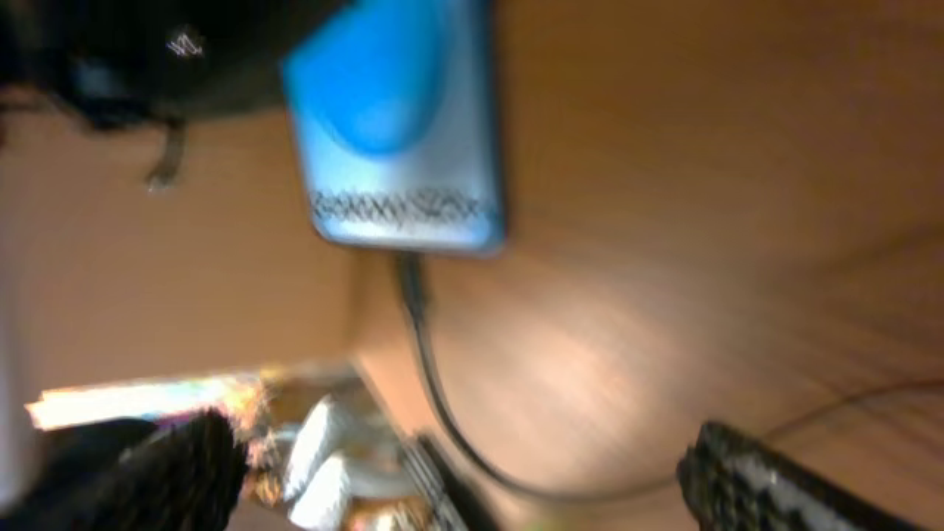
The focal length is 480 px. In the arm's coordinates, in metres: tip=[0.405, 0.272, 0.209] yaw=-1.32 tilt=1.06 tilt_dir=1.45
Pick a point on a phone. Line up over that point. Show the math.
Phone: at (388, 74)
Where the gripper would land: (899, 320)
Error right in the picture ≈ -0.053 m
Error up in the picture ≈ 0.084 m
Picture right, in the arm's axes = (cos(yaw), sin(yaw)) = (cos(-1.32), sin(-1.32)) = (0.248, -0.969)
Picture up, in the arm's axes = (-sin(yaw), cos(yaw)) = (0.969, 0.248)
Move = error right × picture right + error up × picture up = -0.053 × (0.248, -0.969) + 0.084 × (0.969, 0.248) = (0.068, 0.072) m
Goal = tip + move = (0.405, 0.272) + (0.068, 0.072) = (0.473, 0.344) m
Length of the move = √(0.068² + 0.072²) = 0.099 m
Already lined up (within 0.02 m)? 0.099 ≥ 0.02, so no
